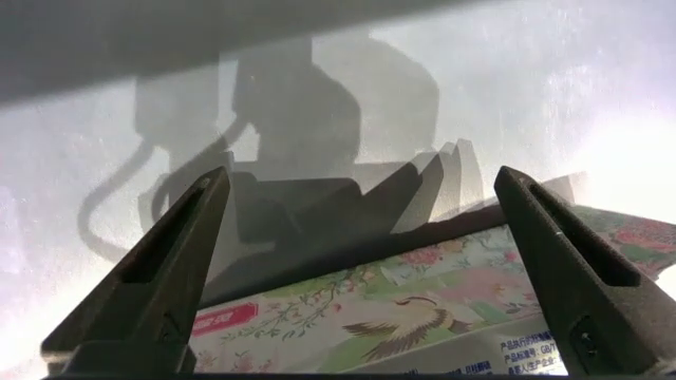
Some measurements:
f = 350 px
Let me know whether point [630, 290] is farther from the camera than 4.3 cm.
Yes.

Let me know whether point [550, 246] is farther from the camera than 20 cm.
No.

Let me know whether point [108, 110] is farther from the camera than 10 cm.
Yes.

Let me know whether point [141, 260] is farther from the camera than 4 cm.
Yes.

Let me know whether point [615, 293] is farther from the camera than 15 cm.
No.

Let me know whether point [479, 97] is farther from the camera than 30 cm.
No.

